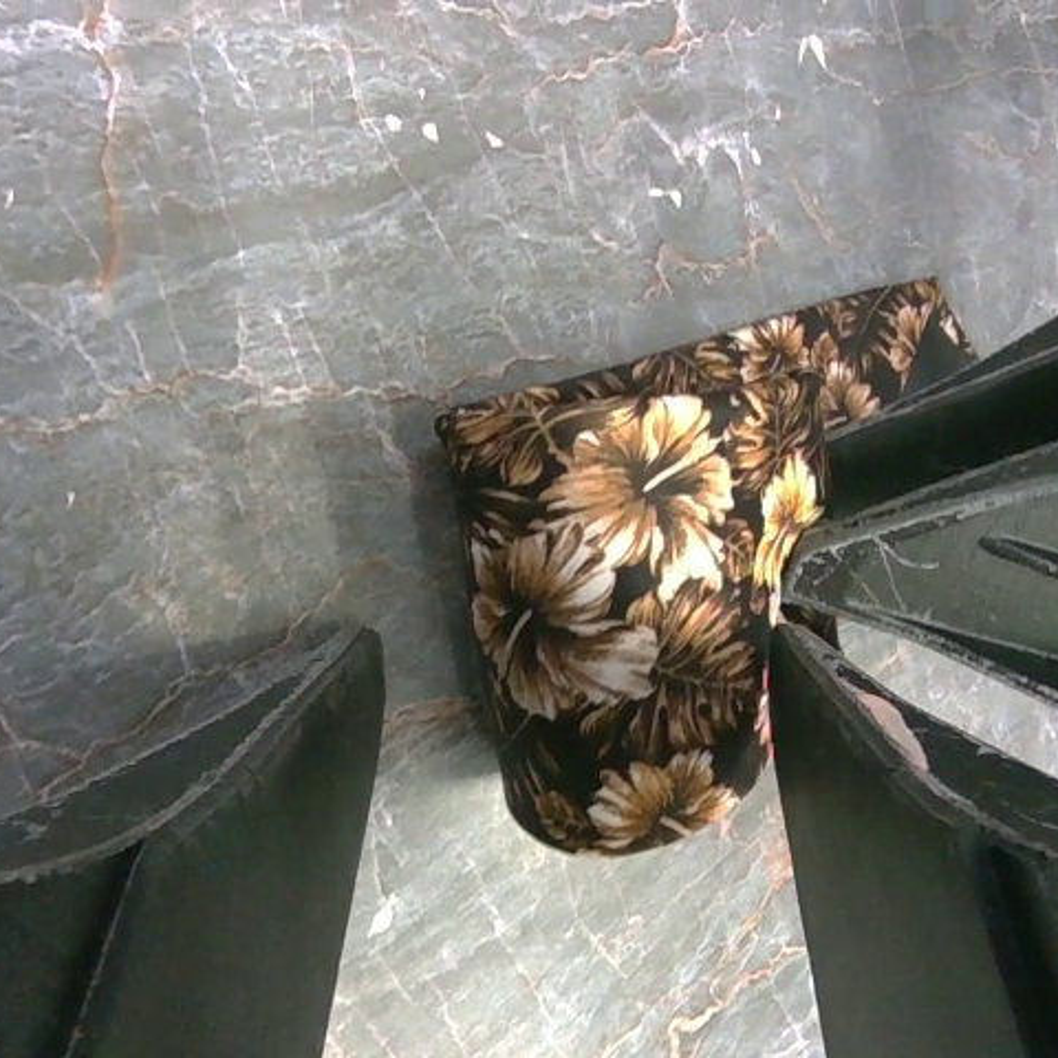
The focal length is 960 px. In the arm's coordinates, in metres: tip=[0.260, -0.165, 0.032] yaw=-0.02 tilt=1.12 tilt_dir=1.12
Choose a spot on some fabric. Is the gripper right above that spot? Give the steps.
Fabric: at (642, 468)
Spot straight below the gripper: (571, 650)
Offset right in the picture ~ -0.006 m (measured in the arm's xy plane; from this camera angle, the point appears right of the landing spot)
Offset up in the picture ~ 0.025 m
Picture right, in the arm's axes = (cos(yaw), sin(yaw)) = (cos(-0.02), sin(-0.02)) = (1.000, -0.020)
Picture up, in the arm's axes = (-sin(yaw), cos(yaw)) = (0.020, 1.000)
Move = offset right * picture right + offset up * picture up = -0.006 * (1.000, -0.020) + 0.025 * (0.020, 1.000) = (-0.005, 0.025) m
New position = tip + move = (0.260, -0.165) + (-0.005, 0.025) = (0.255, -0.140) m
Distance to move = sqrt((-0.005)**2 + 0.025**2) = 0.025 m
Lined up (within 0.02 m)? 0.025 >= 0.02, so no
